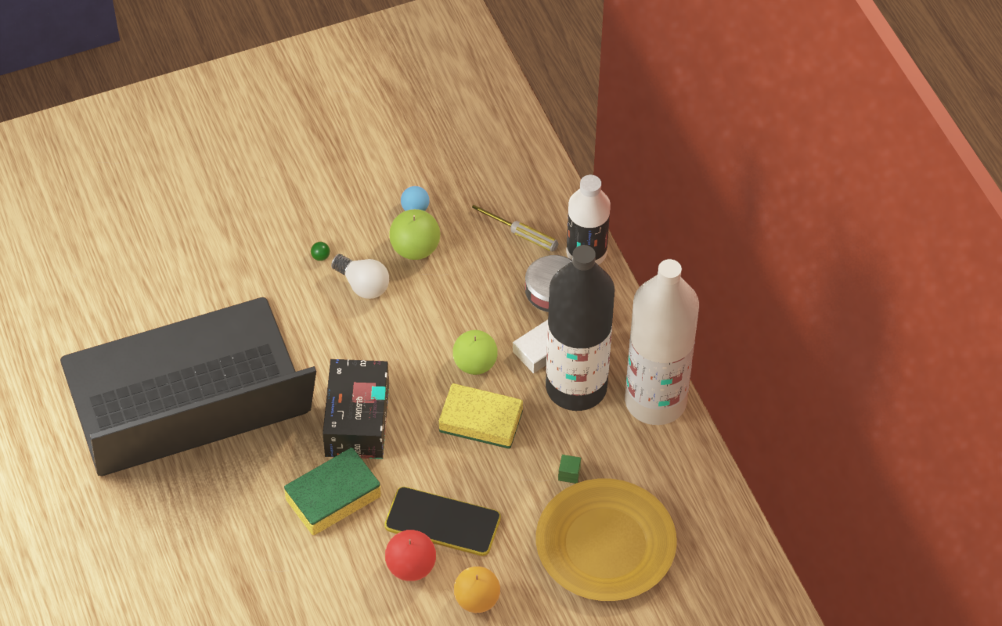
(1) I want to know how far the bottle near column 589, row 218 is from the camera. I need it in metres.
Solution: Approximately 3.43 m.
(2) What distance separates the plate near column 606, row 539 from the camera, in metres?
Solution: 3.25 m or so.
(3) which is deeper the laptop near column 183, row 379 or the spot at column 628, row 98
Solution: Farther: the spot at column 628, row 98
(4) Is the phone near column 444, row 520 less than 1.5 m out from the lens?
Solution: No
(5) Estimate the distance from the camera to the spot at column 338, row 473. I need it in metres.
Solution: Roughly 3.28 m from the viewpoint.
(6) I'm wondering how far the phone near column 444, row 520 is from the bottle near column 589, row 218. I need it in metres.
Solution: roughly 0.49 m
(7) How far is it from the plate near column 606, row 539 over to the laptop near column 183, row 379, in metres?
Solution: About 0.65 m.
